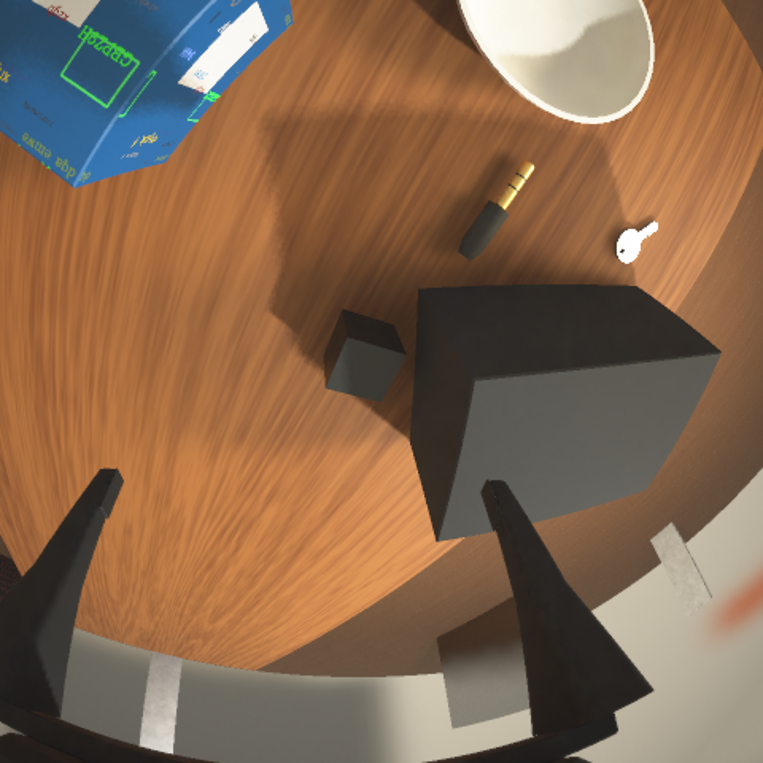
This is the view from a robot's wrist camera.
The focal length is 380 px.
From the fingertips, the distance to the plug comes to fifteen centimetres.
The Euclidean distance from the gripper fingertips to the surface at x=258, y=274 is twelve centimetres.
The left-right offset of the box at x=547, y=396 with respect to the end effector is ten centimetres to the right.
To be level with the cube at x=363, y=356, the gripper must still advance nine centimetres.
